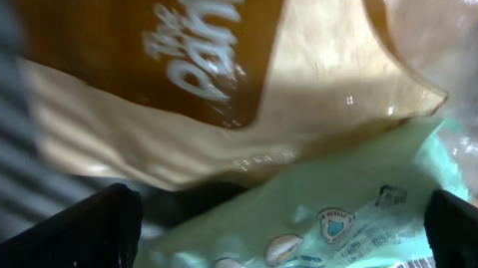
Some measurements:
How far left/right must the TCP travel to sit in line with the white-and-teal pack? Report lengths in cm. Count left as positive.

-1.6

